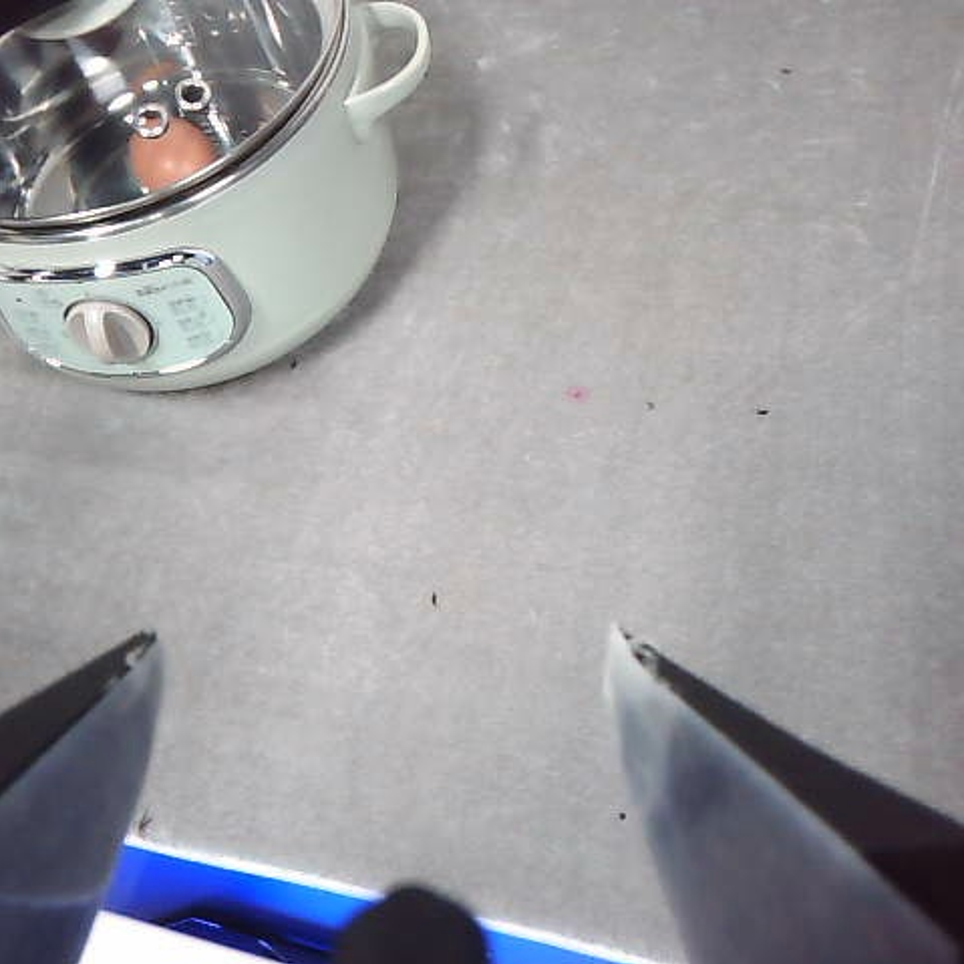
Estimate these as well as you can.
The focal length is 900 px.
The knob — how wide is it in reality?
3.8 cm.

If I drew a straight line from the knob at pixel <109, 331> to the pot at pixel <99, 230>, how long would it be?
4.9 cm.

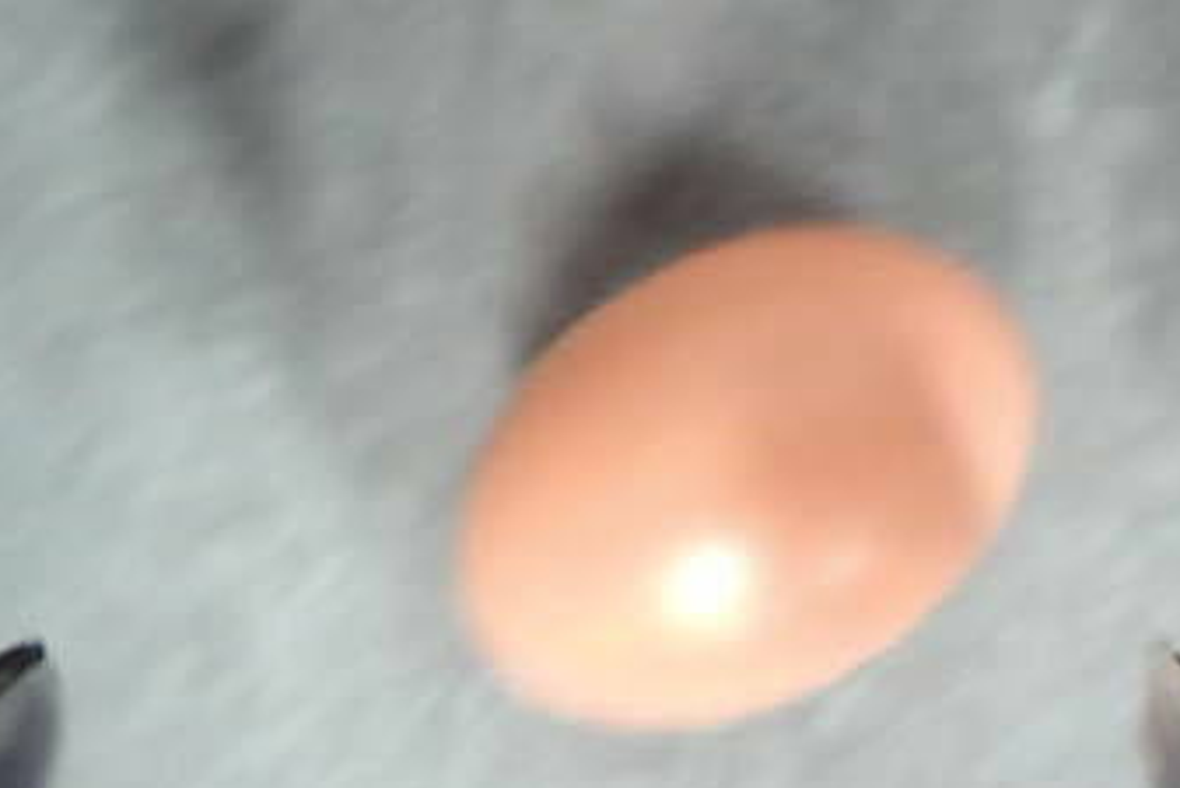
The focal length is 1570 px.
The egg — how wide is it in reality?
4.1 cm.

